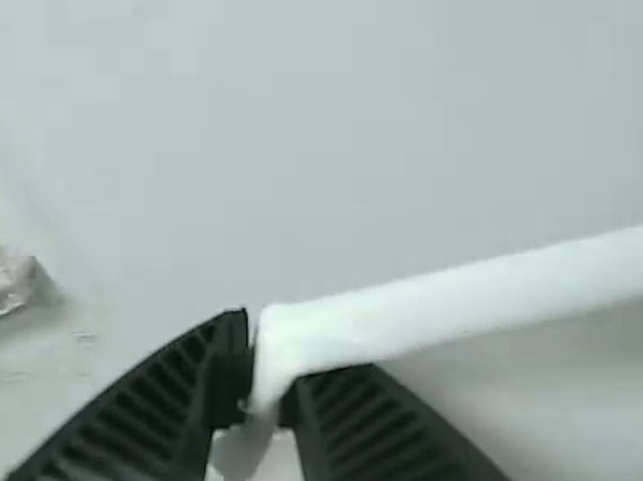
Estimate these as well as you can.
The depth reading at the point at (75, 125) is 52.4 cm.
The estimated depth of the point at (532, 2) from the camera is 48.9 cm.
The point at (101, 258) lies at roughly 57.3 cm from the camera.
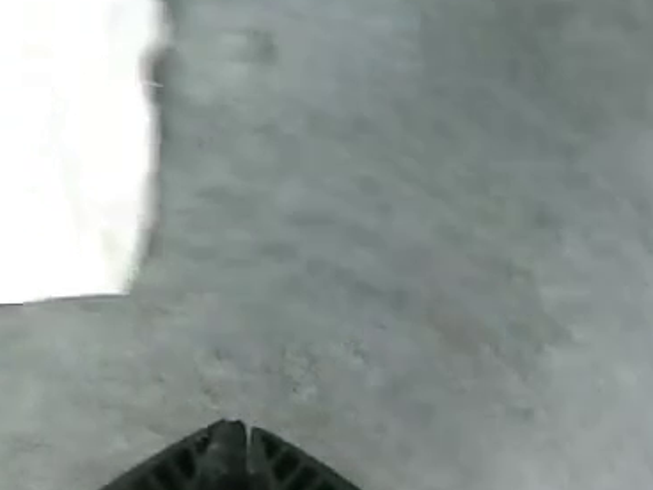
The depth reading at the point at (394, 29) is 23.9 cm.
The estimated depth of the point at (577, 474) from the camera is 26.9 cm.
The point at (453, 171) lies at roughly 24.8 cm from the camera.
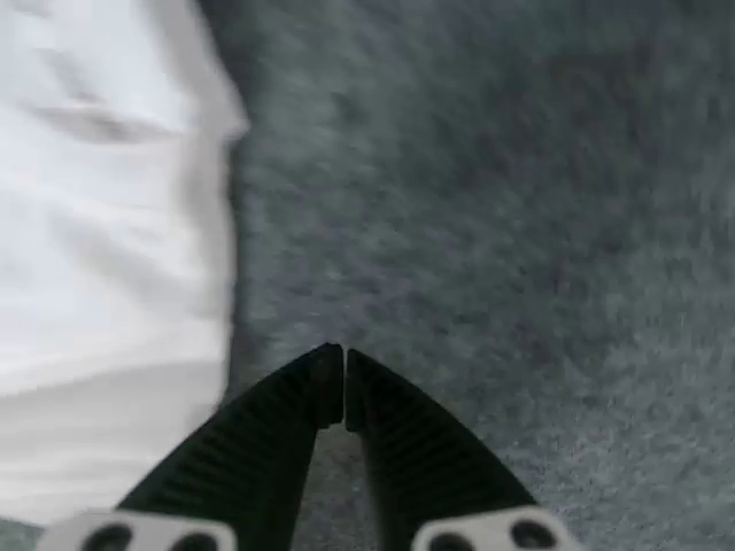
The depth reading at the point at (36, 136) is 16.5 cm.
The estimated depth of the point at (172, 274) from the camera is 18.1 cm.
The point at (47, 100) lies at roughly 16.0 cm from the camera.
